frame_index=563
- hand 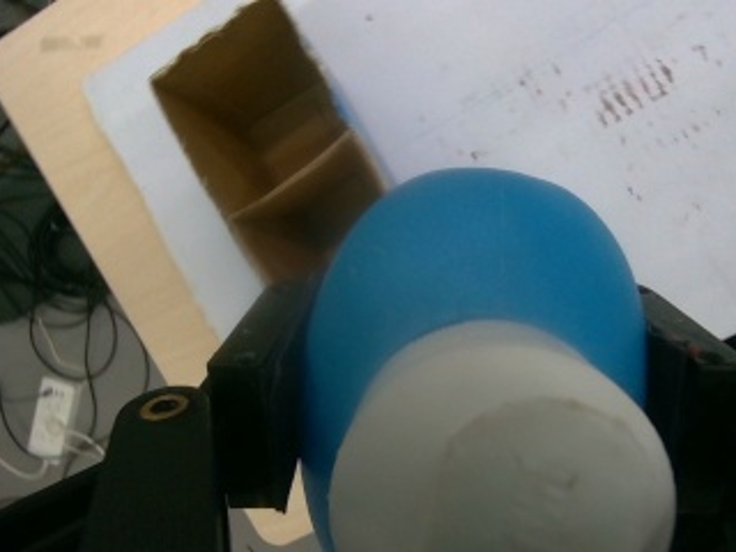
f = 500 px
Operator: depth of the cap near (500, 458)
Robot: 4.9 centimeters
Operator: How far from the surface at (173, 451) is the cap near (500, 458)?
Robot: 3.9 centimeters
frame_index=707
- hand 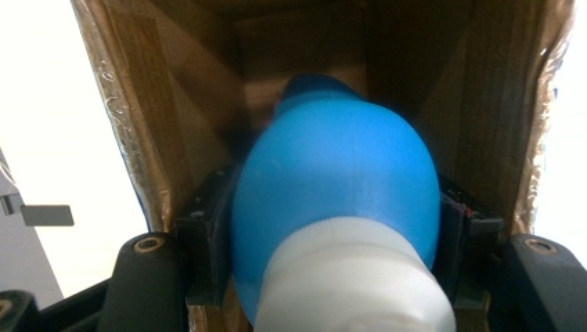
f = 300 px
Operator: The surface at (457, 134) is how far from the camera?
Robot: 11.2 centimeters
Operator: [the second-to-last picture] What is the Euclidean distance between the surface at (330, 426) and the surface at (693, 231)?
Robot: 45.9 centimeters
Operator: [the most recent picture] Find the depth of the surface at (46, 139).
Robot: 25.9 centimeters
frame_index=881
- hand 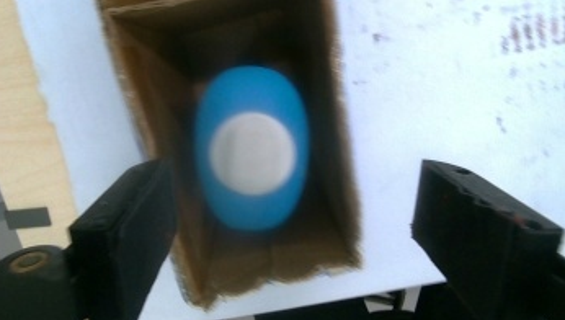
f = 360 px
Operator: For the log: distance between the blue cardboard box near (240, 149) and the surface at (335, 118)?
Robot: 4.8 centimeters
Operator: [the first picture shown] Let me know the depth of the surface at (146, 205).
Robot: 52.2 centimeters
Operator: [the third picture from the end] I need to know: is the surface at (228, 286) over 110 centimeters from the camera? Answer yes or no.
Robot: no
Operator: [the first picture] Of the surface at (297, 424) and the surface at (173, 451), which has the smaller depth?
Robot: the surface at (173, 451)
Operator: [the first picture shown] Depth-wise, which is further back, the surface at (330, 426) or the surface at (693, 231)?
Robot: the surface at (693, 231)
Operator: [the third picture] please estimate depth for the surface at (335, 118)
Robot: 17.3 centimeters
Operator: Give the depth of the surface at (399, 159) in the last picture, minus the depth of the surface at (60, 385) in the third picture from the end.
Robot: -110.6 centimeters
